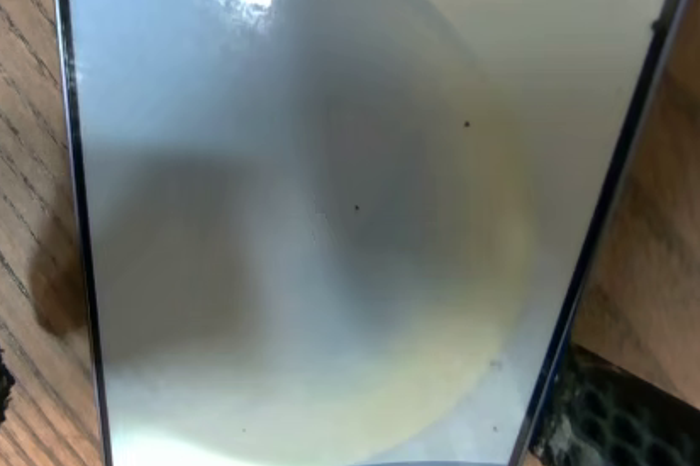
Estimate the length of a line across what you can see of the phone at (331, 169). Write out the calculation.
Physical size ≈ 8.6 cm
Endpoints: (72, 169), (621, 169)
Apparent size = 621 - 72 = 549 px
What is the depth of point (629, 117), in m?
0.08
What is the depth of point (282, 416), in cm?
10.7
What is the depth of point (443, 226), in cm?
8.8
